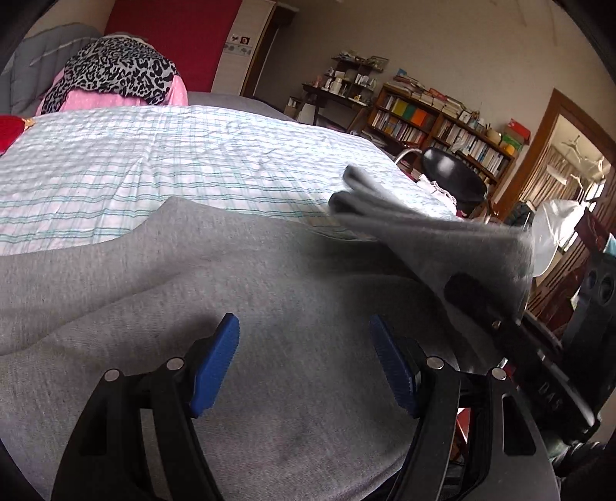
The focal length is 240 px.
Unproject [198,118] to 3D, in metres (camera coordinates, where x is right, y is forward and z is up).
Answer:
(-0.275, 0.492, 0.348)

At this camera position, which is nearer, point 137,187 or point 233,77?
point 137,187

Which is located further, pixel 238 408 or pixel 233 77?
pixel 233 77

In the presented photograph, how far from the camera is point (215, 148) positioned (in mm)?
437

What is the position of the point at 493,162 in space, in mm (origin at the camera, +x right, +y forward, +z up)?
(1622, 1447, 784)

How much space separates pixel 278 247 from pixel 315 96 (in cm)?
372.9

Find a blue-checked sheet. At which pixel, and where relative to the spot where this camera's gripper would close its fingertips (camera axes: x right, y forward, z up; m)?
(153,161), offset (-0.251, 0.184, 0.188)

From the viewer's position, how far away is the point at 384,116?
2264 mm

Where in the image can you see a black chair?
[454,177]

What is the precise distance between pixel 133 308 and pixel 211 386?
79mm

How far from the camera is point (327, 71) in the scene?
110.79 inches

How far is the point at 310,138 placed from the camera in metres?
0.664

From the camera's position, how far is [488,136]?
1.409 metres

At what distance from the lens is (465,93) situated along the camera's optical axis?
1.473 m

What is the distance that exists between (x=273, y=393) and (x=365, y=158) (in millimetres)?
767

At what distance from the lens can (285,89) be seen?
3618 millimetres

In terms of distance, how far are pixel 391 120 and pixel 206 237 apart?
2.699 metres

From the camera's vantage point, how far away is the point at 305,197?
1.245 feet

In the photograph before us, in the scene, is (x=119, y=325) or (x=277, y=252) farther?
(x=277, y=252)
